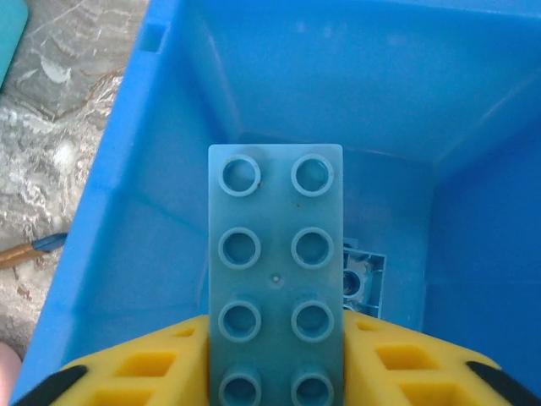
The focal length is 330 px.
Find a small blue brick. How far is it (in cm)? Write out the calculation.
Position in the image: (276, 199)
Edges: (210, 275), (341, 275)
Size in pixels = 341 − 210 = 131 px
Actual size ≈ 3.0 cm
Distance from the camera = focal length × actual size / size in pixels = 330 × 3.0 / 131 = 7.6 cm
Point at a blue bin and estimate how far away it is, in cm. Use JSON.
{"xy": [425, 86], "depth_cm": 13.7}
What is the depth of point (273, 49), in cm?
13.5
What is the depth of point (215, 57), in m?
0.140
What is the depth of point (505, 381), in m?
0.056
